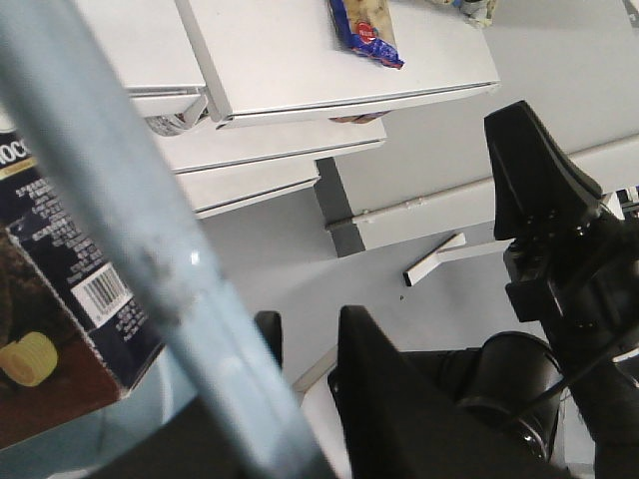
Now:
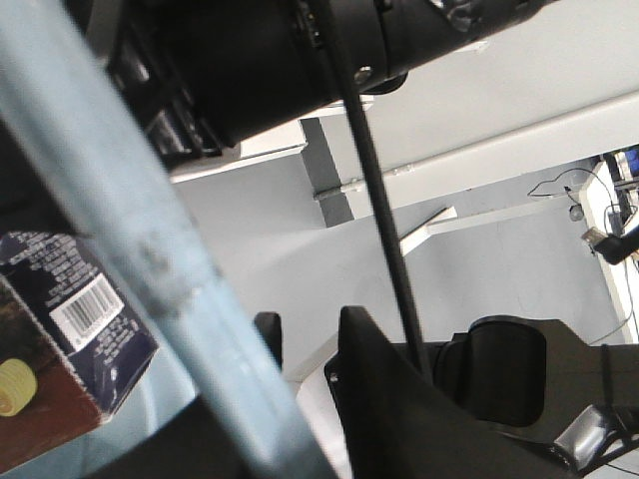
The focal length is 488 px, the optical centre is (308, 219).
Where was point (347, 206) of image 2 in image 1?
[359, 236]
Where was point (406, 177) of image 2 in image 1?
[418, 209]
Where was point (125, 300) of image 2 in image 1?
hidden
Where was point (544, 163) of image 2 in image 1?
hidden
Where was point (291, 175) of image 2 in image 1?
[304, 207]
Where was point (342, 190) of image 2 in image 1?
[354, 221]
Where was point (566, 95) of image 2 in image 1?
[576, 134]
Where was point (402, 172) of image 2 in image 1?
[414, 205]
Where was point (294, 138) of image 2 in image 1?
[307, 172]
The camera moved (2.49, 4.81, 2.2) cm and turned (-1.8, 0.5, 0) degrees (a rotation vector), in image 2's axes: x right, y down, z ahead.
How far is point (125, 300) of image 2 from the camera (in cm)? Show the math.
Same point in image 1: hidden, so can't triangulate
Estimated depth ≈ 21.1 cm
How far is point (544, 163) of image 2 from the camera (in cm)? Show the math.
Same point in image 1: hidden, so can't triangulate
Estimated depth ≈ 112.0 cm
